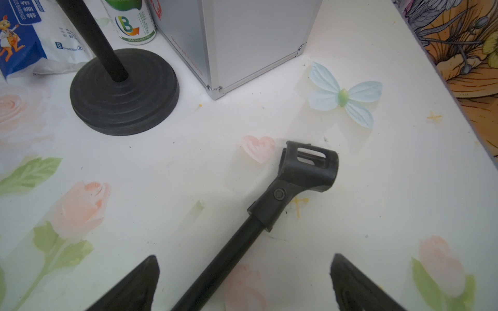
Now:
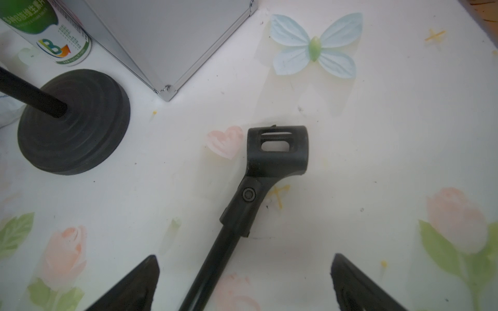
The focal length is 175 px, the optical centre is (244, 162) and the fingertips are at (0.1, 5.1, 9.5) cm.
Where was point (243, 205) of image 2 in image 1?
[273, 202]
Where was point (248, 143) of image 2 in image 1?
[285, 151]
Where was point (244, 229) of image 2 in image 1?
[269, 223]
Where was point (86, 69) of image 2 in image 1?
[150, 51]
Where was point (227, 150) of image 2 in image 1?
[259, 154]
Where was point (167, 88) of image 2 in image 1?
[219, 89]
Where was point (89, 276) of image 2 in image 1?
[103, 233]
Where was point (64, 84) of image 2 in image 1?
[129, 57]
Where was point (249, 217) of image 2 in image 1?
[276, 213]
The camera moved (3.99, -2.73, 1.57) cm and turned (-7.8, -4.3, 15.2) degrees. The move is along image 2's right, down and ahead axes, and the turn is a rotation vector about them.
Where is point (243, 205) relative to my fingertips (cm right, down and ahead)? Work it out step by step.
Match in image 1: (273, 202)
Lens distortion: small
Without the rotation = (273, 202) rotated by (7.8, 4.3, -15.2) degrees = (292, 168)
Shift in x = 292 − 243 = 49 px
Pixels from centre = 292 − 244 = 48 px
Depth = (focal length × move right − pixels from centre × move ahead) / shift = (175 × 3.99 − 48 × 1.57) / 49 = (698.25 − 75.36) / 49 = 622.89 / 49 = 12.7 cm
Right of the camera ≈ 0.0 cm
Down from the camera ≈ 2.9 cm
From the fingertips = (right, down, depth) − fingertips = (0.0, 2.9, 12.7) − (0.1, 5.1, 9.5) = (-0.1, -2.2, 3.2) cm
Is that point where the fingertips would close? no
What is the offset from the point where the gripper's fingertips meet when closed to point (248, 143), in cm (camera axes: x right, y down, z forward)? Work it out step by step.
Match in image 1: (285, 151)
Lens distortion: small
Without the rotation = (285, 151) rotated by (7.8, 4.3, -15.2) degrees = (292, 114)
Shift in x = 292 − 248 = 44 px
Pixels from centre = 292 − 244 = 48 px
Depth = (focal length × move right − pixels from centre × move ahead) / shift = (175 × 3.99 − 48 × 1.57) / 44 = (698.25 − 75.36) / 44 = 622.89 / 44 = 14.2 cm
Right of the camera = (x − centre x) × depth / focal length = (248 − 244) × 14.2 / 175 = 0.3 cm
Down from the camera = (y − centre y) × depth / focal length = (143 − 162) × 14.2 / 175 = -1.5 cm
From the fingertips = (right, down, depth) − fingertips = (0.3, -1.5, 14.2) − (0.1, 5.1, 9.5) = (0.2, -6.6, 4.7) cm
Is that point where the fingertips would close? no
